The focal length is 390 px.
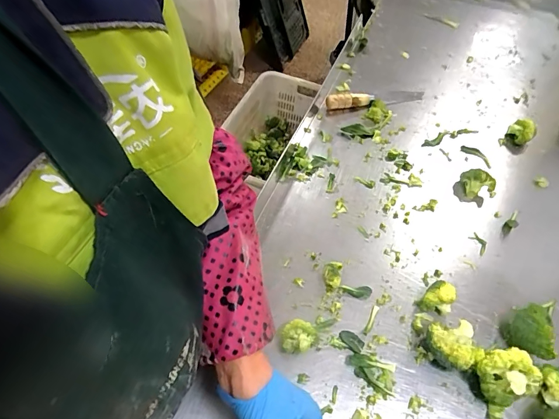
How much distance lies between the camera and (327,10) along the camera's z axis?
7.245ft

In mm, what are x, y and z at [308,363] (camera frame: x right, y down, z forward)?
(36, 191, 483)

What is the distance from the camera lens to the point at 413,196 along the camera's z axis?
2.067 ft

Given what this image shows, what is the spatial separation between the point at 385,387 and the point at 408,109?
50.2 cm

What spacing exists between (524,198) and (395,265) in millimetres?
278

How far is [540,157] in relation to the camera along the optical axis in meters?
0.70

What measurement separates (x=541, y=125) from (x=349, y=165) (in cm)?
41.3

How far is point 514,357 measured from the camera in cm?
44.8

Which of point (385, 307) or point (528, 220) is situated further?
point (528, 220)

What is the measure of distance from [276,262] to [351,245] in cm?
11.5

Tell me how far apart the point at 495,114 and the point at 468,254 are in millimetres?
335

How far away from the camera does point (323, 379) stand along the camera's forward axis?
0.47 metres

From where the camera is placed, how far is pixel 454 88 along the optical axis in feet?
2.58

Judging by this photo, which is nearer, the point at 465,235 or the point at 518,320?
the point at 518,320

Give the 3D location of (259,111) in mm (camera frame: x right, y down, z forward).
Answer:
(-87, -421, 1685)

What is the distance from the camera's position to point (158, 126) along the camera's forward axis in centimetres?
21.0

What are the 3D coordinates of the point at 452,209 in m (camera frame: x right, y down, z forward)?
(0.279, 0.001, 0.626)

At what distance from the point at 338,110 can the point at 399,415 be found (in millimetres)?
516

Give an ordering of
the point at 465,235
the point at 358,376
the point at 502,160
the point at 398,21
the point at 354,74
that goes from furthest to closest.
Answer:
the point at 398,21 > the point at 354,74 > the point at 502,160 > the point at 465,235 > the point at 358,376

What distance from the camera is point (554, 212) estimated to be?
63.5 cm

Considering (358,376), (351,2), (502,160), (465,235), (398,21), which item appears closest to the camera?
(358,376)

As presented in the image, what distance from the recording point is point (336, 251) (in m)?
0.57
